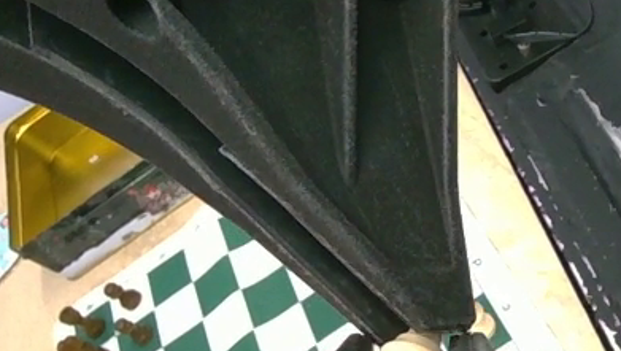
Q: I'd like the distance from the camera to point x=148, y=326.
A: 539 millimeters
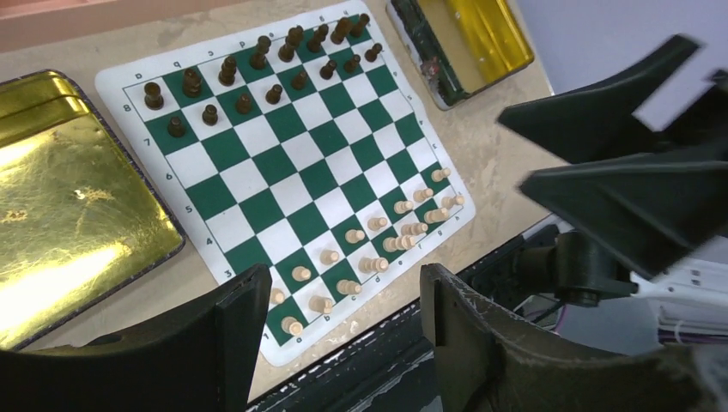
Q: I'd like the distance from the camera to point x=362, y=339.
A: 416 millimeters
